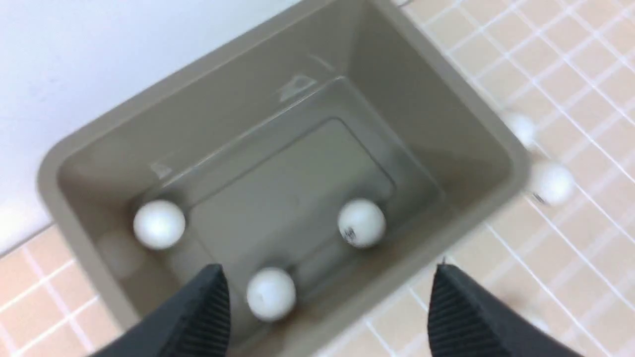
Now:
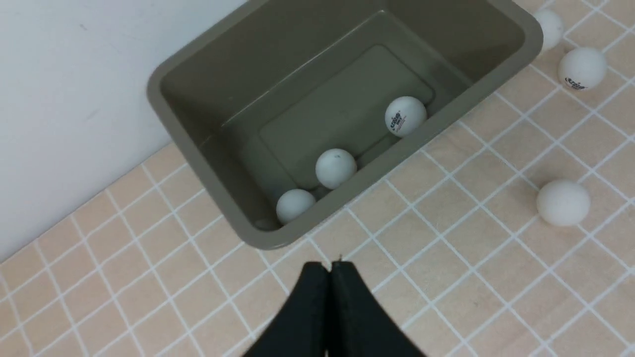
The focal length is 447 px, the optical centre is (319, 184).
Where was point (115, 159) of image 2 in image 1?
out of view
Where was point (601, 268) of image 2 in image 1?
out of view
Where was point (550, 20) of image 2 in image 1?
[525, 127]
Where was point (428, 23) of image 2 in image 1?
[395, 108]
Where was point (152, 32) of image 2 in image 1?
[48, 110]
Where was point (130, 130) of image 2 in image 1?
[9, 211]
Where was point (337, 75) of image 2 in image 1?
[286, 150]
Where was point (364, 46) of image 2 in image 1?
[318, 117]
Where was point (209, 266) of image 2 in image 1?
out of view
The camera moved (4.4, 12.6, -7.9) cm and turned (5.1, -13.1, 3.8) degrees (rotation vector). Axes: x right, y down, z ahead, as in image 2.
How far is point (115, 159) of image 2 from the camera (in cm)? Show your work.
Same point in image 1: out of view, so can't triangulate
Depth by eye: about 49.1 cm
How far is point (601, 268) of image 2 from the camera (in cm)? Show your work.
Same point in image 1: out of view, so can't triangulate
Depth by eye: about 37.1 cm
